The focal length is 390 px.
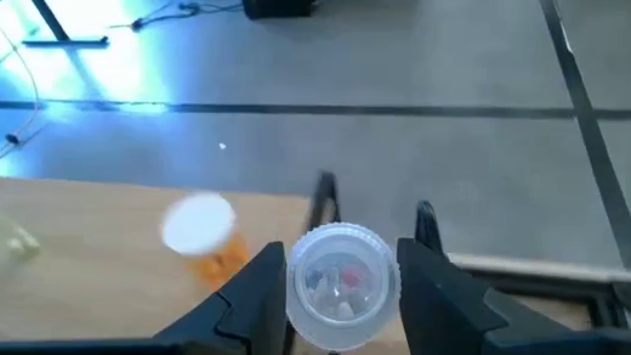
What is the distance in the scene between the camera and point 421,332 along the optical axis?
0.266 feet

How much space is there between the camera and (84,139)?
2.061m

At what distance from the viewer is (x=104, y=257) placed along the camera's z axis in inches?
12.36

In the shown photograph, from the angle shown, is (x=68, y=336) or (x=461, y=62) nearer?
(x=68, y=336)

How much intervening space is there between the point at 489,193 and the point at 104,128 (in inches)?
75.91

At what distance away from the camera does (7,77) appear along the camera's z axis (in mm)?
2635

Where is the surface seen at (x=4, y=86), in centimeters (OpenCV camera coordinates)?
(-206.9, -60.2, 255.1)

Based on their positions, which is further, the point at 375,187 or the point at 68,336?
the point at 375,187

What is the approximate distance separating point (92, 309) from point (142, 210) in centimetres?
9.1

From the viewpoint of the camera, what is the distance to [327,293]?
0.336 ft

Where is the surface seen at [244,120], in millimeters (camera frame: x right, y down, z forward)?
(-358, -284, 1982)

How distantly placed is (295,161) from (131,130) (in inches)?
37.70

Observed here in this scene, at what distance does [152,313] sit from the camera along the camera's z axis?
0.277m

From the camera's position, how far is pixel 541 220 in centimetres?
138.0

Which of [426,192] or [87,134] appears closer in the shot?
[426,192]

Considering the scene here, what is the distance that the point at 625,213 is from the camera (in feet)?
4.502

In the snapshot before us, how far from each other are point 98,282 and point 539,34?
8.186 feet

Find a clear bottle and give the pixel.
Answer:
(344,285)
